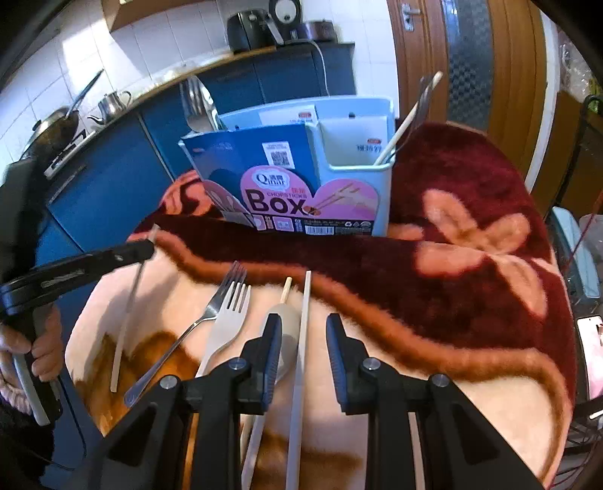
Comparing point (468, 153) and point (229, 270), the smaller distance from the camera belongs to point (229, 270).
Of point (383, 431) and point (162, 307), the camera is closer to point (383, 431).
From the lens, point (286, 137) is about 13.9 cm away.
Point (135, 331) has a depth from the camera of 18.7 cm.
The distance of point (162, 307) from point (286, 137) is about 19.2 cm.
Seen from the camera, point (416, 158) lies at a depth of 26.4 cm.
The distance of point (229, 270) from point (468, 153) is about 36.5 cm.
